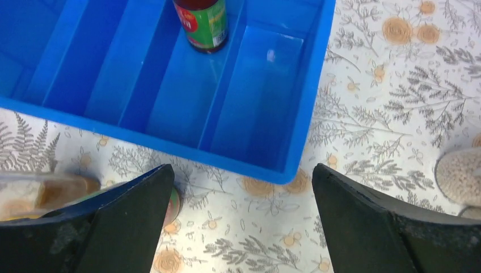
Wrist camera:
The forward offset of the blue tray at (105, 73) from the gripper's fingertips along the gripper's pointing direction is 180 millimetres.
I need to move sideways to line up with the blue tray at (105, 73), and the move is 173 millimetres to the left.
In the left-right direction, the bottle at (202, 13) is displaced from the claw by 39 millimetres to the left.
